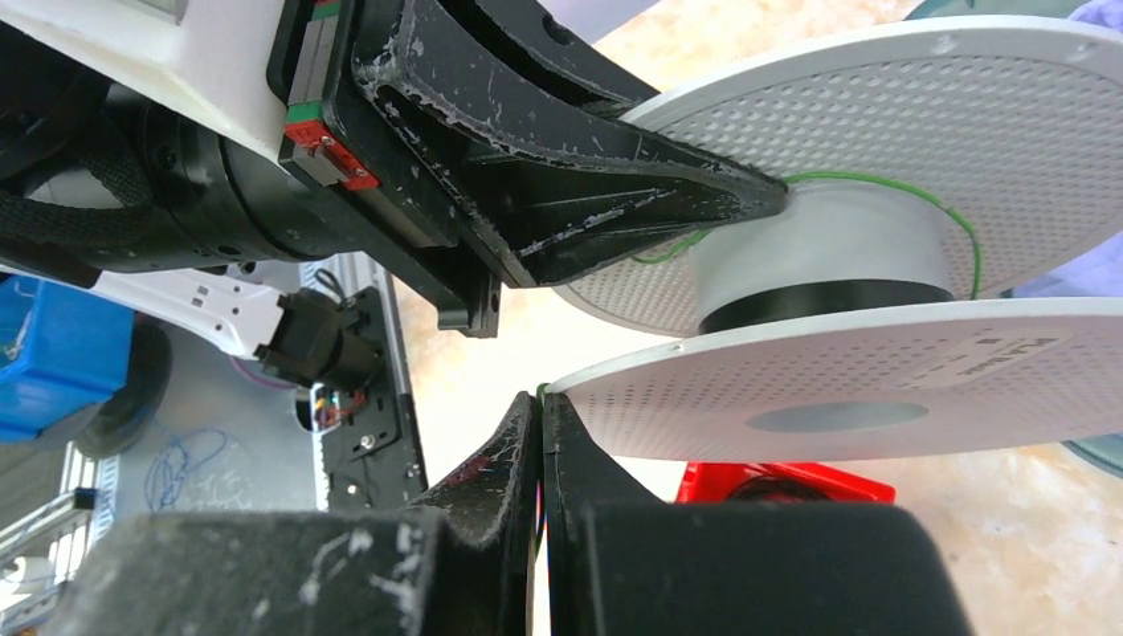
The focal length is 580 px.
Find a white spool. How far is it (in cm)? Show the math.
Location: (872, 228)
Edge pixels: (810, 183), (822, 281)
Size in pixels = √((822 - 810)² + (281 - 183)²) = 99 px
True size ≈ 2.9 cm
Depth = focal length × true size / size in pixels = 580 × 2.9 / 99 = 17.0 cm
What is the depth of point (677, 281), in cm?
21.7
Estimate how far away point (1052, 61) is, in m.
0.125
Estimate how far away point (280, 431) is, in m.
0.662
